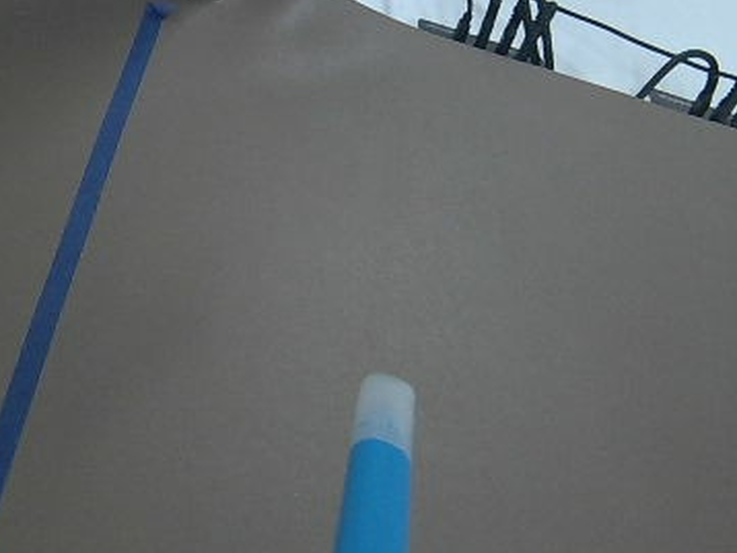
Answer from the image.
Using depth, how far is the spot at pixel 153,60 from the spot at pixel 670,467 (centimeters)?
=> 30.5
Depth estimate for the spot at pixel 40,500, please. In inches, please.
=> 13.5
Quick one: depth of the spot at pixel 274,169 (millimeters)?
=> 450
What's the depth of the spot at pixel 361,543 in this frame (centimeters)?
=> 20.3
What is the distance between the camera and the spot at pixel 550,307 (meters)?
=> 0.464
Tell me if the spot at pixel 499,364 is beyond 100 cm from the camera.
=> no
